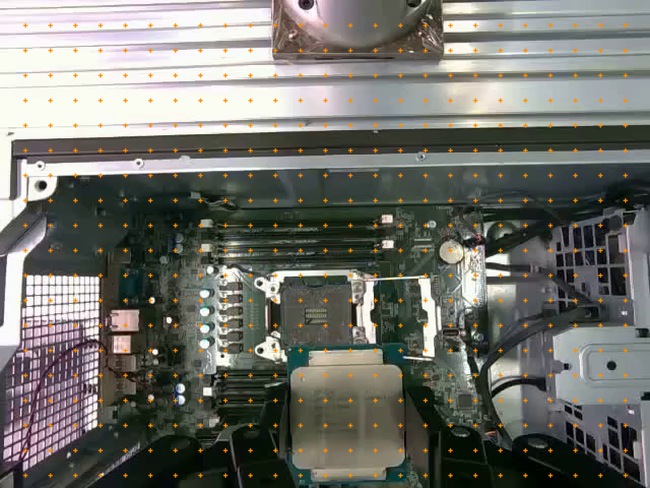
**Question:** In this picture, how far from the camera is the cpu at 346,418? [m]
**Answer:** about 0.151 metres

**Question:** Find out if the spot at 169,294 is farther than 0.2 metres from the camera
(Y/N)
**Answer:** Y

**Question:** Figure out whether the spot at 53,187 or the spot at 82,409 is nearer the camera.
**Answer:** the spot at 53,187

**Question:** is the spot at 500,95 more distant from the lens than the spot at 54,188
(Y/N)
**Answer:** Y

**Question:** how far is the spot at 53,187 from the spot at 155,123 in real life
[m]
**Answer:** about 0.197 metres

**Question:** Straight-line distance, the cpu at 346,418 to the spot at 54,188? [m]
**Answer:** about 0.181 metres

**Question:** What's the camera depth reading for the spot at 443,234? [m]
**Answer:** about 0.341 metres

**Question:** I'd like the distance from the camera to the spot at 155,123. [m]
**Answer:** about 0.378 metres

